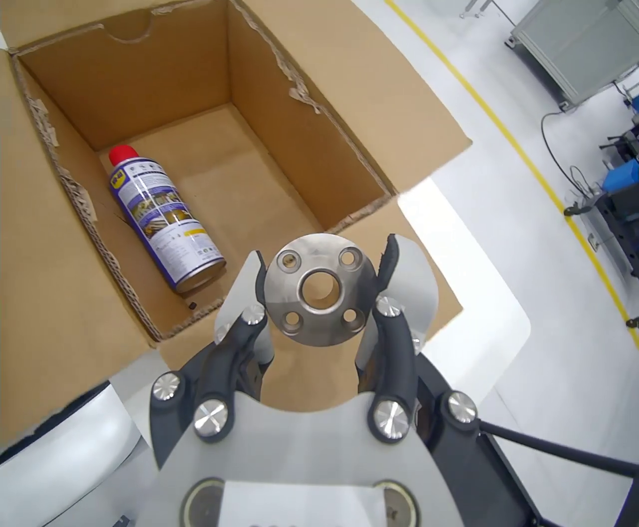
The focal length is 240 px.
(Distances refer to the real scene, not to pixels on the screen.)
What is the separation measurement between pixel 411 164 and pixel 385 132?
4.2 centimetres

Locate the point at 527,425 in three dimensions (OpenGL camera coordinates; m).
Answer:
(1.093, -0.868, -1.093)

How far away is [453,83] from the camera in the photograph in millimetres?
1708

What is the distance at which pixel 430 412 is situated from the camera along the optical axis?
0.069 meters

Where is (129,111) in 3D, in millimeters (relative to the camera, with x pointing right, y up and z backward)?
(-240, 188, -297)

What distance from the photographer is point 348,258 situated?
0.115 m

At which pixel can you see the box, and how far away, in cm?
(165, 75), 28.7 cm

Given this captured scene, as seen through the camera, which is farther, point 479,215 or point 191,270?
point 479,215

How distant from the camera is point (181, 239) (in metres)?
0.255

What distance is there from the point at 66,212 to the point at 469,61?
9.130ft

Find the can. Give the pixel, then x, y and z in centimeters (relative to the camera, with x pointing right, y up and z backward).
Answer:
(165, 220), at (-16.0, 3.7, -25.5)

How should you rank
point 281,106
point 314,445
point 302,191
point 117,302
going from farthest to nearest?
point 302,191 → point 281,106 → point 117,302 → point 314,445

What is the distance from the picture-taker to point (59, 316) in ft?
0.450

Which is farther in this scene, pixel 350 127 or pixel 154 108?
pixel 154 108

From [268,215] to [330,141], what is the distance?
14.4 cm

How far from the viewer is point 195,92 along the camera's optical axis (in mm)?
334

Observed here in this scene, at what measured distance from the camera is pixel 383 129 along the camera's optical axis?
0.236 m

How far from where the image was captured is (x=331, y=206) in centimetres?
32.1

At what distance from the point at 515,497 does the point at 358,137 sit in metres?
0.982

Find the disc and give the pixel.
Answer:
(319, 289)
